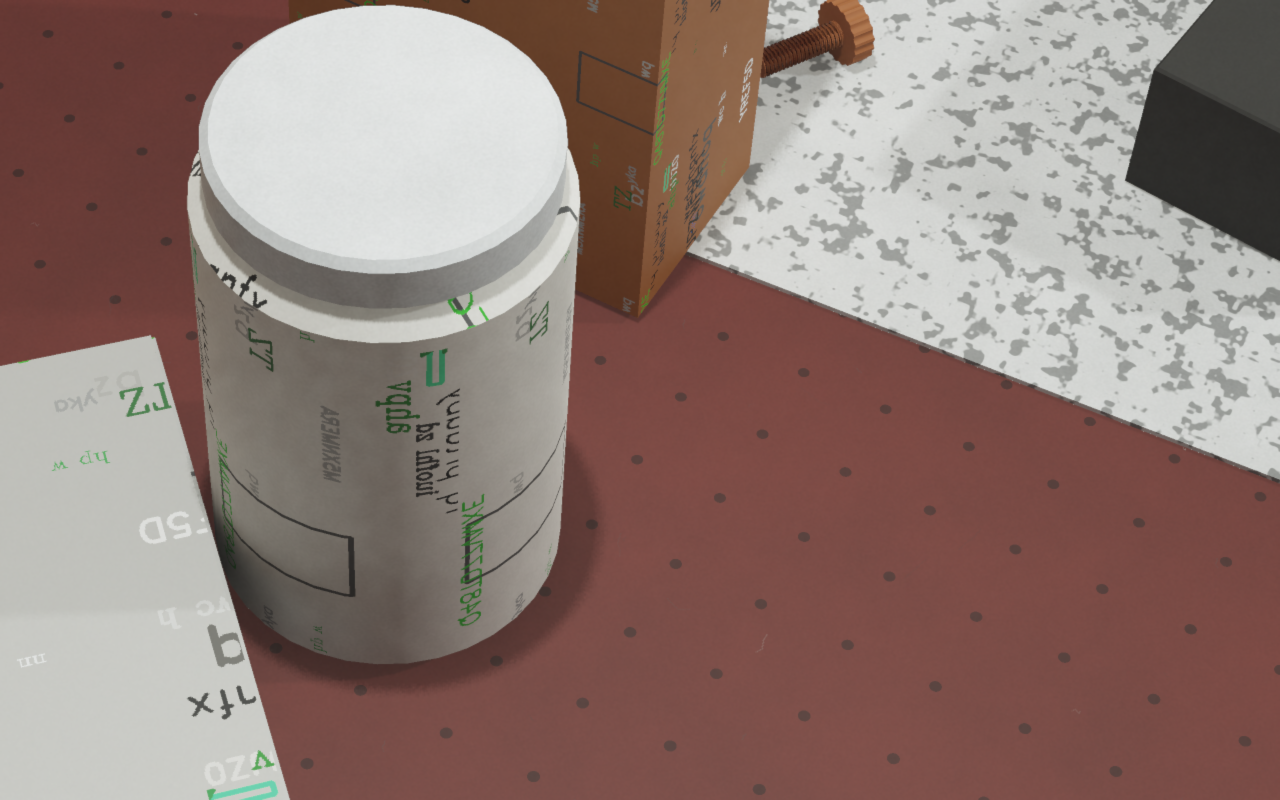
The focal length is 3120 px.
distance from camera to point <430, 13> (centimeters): 68.1
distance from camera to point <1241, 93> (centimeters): 82.0
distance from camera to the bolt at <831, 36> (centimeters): 87.1
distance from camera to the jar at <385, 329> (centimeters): 64.8
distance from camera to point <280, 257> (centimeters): 64.0
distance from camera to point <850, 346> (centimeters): 81.9
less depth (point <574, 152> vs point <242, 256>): point <242, 256>
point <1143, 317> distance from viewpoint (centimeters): 82.9
